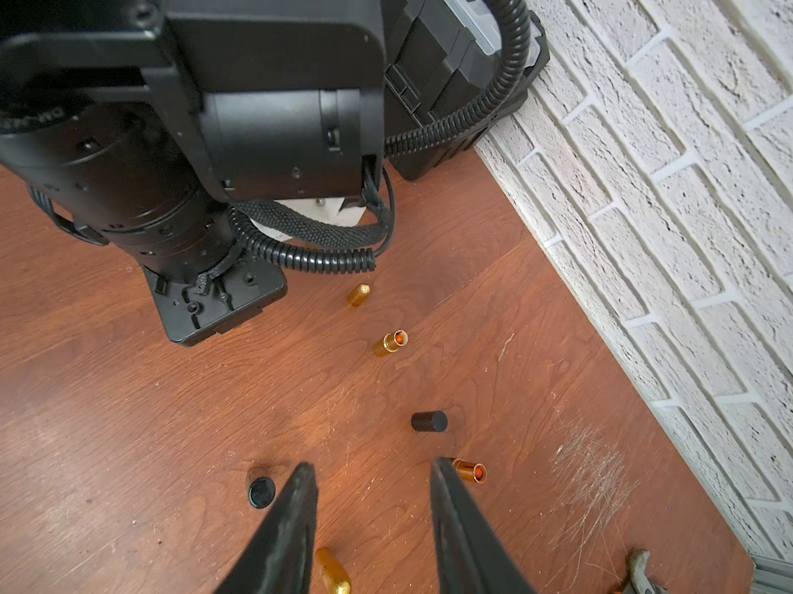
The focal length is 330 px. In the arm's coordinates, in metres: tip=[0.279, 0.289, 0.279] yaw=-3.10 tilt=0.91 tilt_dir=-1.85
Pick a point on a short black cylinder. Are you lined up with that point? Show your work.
Short black cylinder: at (428, 421)
Spot straight below the gripper: (275, 449)
Offset right in the picture ≈ 0.150 m
Offset up in the picture ≈ 0.026 m
Picture right, in the arm's axes = (cos(yaw), sin(yaw)) = (cos(-3.10), sin(-3.10)) = (-0.999, -0.042)
Picture up, in the arm's axes = (-sin(yaw), cos(yaw)) = (0.042, -0.999)
Move = offset right × picture right + offset up × picture up = 0.150 × (-0.999, -0.042) + 0.026 × (0.042, -0.999) = (-0.149, -0.032) m
Goal = tip + move = (0.279, 0.289) + (-0.149, -0.032) = (0.130, 0.257) m
Distance to move = √((-0.149)² + (-0.032)²) = 0.152 m
Lined up (within 0.02 m)? 0.152 ≥ 0.02, so no
